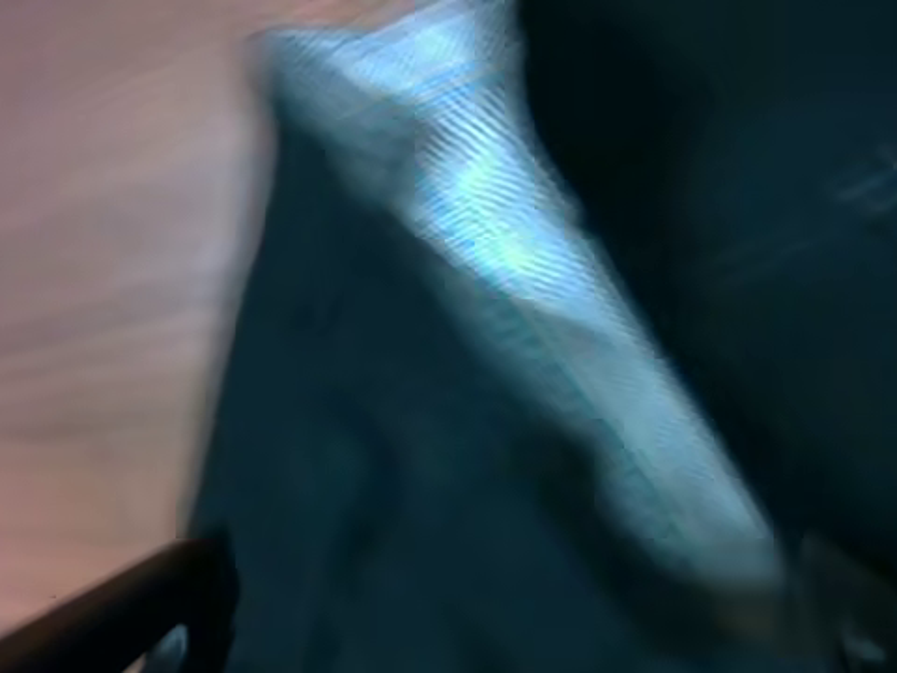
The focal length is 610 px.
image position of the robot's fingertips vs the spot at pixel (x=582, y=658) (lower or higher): higher
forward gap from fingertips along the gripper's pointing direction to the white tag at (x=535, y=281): 0.10 meters
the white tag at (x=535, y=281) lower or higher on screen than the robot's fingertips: higher
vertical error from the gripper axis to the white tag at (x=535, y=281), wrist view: 0.01 meters up
